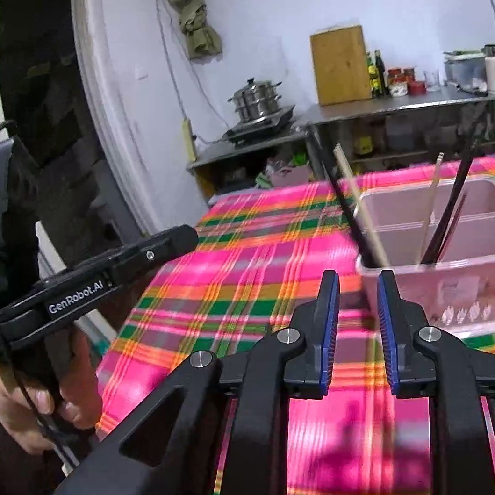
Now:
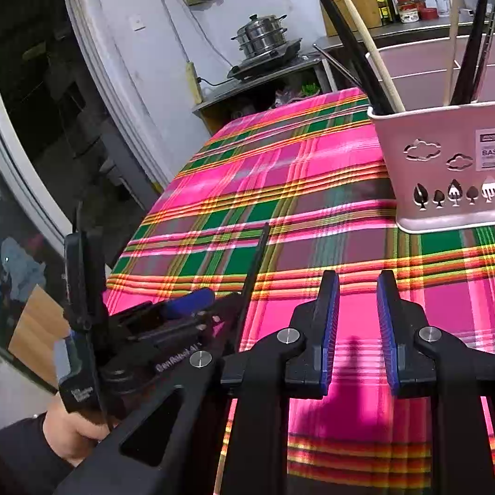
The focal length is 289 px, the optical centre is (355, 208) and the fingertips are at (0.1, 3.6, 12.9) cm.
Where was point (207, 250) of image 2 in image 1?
[214, 337]
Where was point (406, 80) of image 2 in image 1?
[388, 233]
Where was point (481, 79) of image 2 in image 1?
[450, 235]
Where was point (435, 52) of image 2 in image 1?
[416, 196]
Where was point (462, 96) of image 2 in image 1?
[431, 257]
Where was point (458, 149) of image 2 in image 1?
[425, 292]
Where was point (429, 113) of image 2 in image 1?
[403, 272]
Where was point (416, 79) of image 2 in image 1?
[397, 232]
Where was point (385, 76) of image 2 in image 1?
[369, 227]
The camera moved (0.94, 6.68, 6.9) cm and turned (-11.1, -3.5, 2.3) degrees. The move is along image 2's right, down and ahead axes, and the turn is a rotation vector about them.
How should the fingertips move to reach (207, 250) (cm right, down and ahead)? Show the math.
Match in image 1: (214, 337)
Lens distortion: too large to triangulate
Depth by eye ≈ 31.3 cm
Right of the camera ≈ -17.9 cm
Down from the camera ≈ 5.1 cm
From the fingertips = (right, down, depth) − fingertips = (-17.9, 5.1, 31.3) − (0.1, 3.6, 12.9) = (-18.0, 1.5, 18.4) cm
If I closed now, would that point be between the fingertips? no
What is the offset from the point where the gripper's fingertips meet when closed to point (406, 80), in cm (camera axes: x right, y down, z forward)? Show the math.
Match in image 1: (388, 233)
Lens distortion: too large to triangulate
Depth by eye ≈ 20.6 cm
Right of the camera ≈ 4.0 cm
Down from the camera ≈ -10.0 cm
From the fingertips = (right, down, depth) − fingertips = (4.0, -10.0, 20.6) − (0.1, 3.6, 12.9) = (3.9, -13.6, 7.7) cm
If I closed now, would that point be between the fingertips? no
